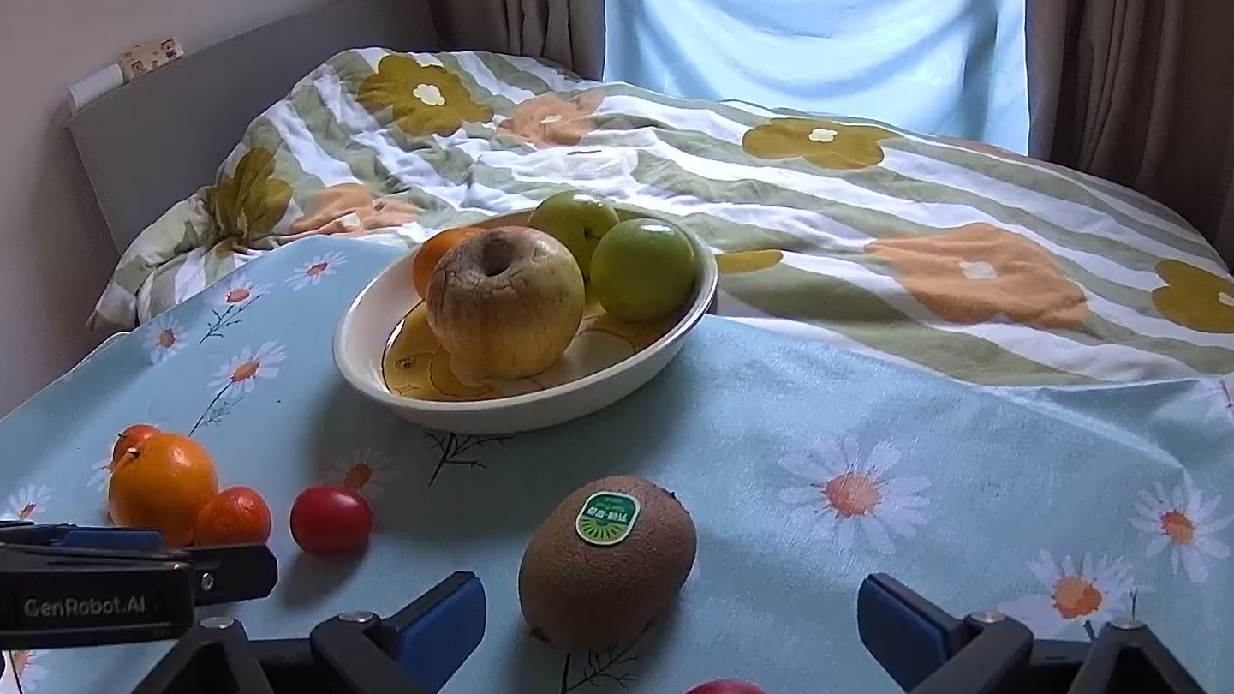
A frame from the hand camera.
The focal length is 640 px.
[request] Before the grasp: does the kiwi fit within a 2.7 cm grip aperture? (yes/no)
[reply] No.
[request] Range to the wrinkled apple at (504, 295)?
[reply] Around 25.7 cm.
[request] Depth reading at the kiwi?
[reply] Around 18.7 cm.
[request] Where along the depth axis is the flowered quilt at (961, 260), counting from the camera?
[reply] Around 71.3 cm.
